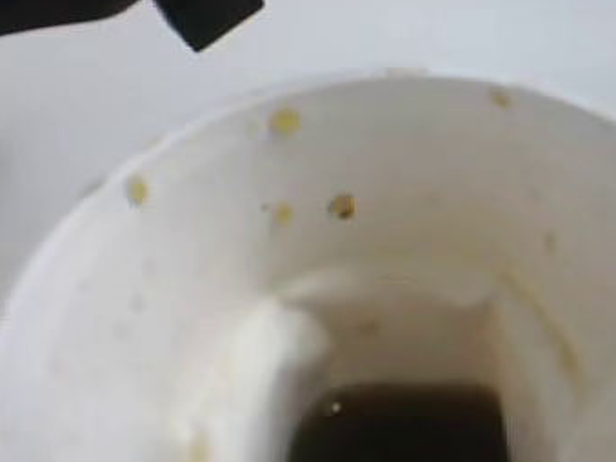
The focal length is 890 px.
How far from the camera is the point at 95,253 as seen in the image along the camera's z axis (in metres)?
0.086

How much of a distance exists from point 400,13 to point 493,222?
41.4 centimetres

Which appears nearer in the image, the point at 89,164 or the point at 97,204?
the point at 97,204

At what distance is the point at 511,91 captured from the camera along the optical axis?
9.3 centimetres

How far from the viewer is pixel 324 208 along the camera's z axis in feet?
0.337

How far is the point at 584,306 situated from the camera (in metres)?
0.098

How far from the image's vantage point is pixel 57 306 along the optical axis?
0.082m

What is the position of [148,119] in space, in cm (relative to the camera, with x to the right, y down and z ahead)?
(-7.6, -5.3, 42.8)

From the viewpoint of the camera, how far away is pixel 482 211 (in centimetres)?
10.1

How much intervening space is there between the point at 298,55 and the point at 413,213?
37.5 centimetres

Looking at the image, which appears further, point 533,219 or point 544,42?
point 544,42

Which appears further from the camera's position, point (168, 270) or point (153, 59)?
point (153, 59)

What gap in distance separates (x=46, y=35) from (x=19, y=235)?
189mm

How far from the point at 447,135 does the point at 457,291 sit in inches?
0.81

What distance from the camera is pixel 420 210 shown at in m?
0.103

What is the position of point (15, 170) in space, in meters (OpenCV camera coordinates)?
(-0.128, -0.027, 0.402)

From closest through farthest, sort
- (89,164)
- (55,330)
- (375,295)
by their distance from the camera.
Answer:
(55,330) < (375,295) < (89,164)

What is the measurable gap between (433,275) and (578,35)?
38.4 cm

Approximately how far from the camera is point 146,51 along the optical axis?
1.597 feet

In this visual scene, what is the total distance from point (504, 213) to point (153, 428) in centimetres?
4.4

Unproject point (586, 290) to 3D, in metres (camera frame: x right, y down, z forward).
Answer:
(0.030, 0.006, 0.097)

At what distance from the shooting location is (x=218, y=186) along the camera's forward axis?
9.6 cm

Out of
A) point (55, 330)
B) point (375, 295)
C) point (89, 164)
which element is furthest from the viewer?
point (89, 164)
